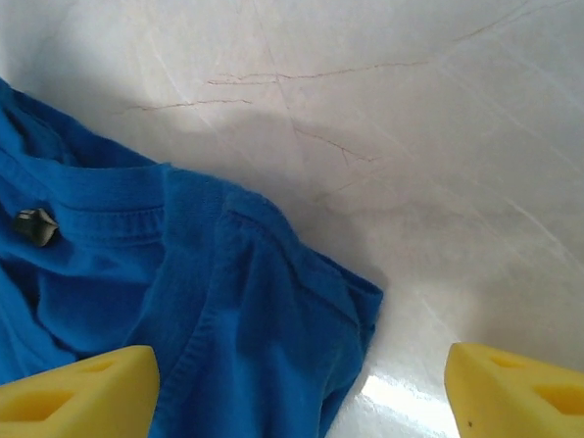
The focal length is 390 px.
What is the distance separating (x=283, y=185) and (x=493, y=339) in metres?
0.073

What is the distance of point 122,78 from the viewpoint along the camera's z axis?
0.158 meters

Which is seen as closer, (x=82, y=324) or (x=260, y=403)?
(x=260, y=403)

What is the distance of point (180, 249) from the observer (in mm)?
106

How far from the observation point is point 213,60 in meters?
0.132

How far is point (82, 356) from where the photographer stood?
0.443ft

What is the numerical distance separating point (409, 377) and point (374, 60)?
3.50 inches

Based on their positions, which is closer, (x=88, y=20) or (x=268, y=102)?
(x=268, y=102)

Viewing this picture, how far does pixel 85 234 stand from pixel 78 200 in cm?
1.2

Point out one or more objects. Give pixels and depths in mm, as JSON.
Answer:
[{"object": "small dark tag", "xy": [34, 225], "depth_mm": 145}]

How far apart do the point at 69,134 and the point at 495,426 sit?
0.186 m

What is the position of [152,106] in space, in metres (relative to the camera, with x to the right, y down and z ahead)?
(-0.055, -0.044, 0.150)

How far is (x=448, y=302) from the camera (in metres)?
0.101

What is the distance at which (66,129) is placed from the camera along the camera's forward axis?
17.3 cm

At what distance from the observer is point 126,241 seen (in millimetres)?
128

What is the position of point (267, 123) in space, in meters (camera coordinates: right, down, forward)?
(-0.008, -0.030, 0.123)

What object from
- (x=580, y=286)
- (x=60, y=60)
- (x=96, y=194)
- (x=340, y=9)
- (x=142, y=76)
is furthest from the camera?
(x=60, y=60)

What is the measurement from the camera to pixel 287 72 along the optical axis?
117 mm
